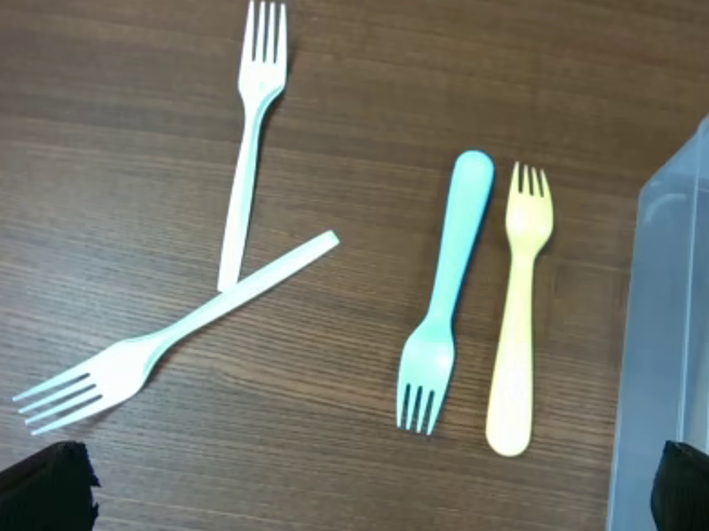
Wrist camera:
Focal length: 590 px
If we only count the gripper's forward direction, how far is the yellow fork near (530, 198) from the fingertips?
It's 23.7 cm.
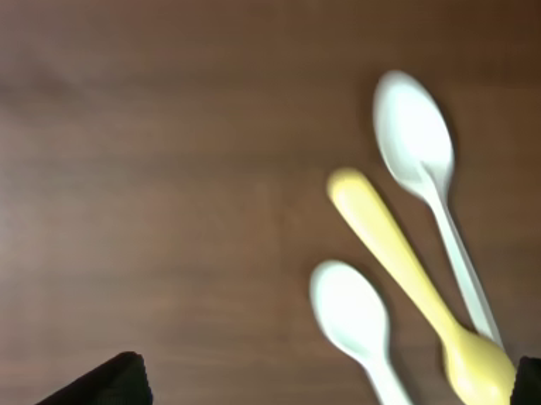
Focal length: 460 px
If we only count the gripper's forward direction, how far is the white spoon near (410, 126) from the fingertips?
It's 16.6 cm.
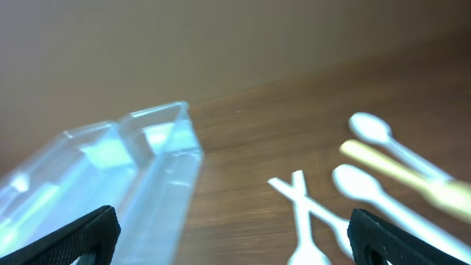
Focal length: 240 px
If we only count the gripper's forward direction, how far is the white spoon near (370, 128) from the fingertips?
It's 23.8 cm.
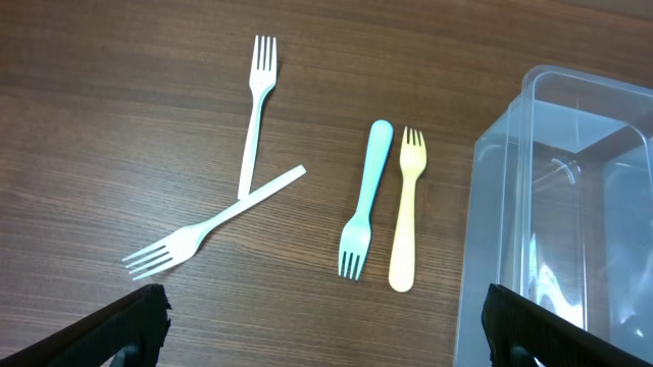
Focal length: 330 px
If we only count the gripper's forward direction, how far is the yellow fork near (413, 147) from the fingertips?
It's 23.7 cm.
